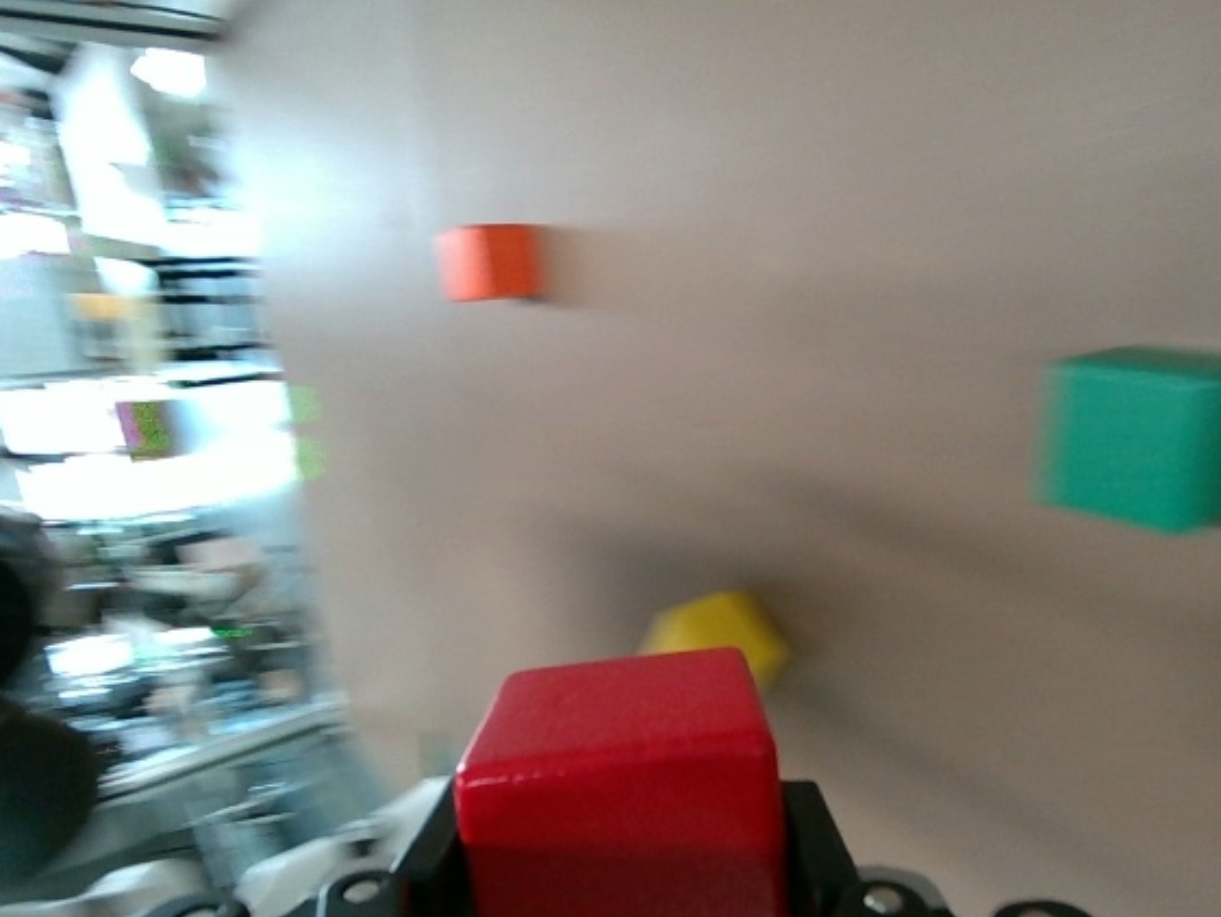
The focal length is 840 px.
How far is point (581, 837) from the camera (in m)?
0.132
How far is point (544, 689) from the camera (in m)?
0.165
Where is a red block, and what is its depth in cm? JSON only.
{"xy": [615, 787], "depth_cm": 13.1}
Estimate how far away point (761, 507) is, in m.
0.470
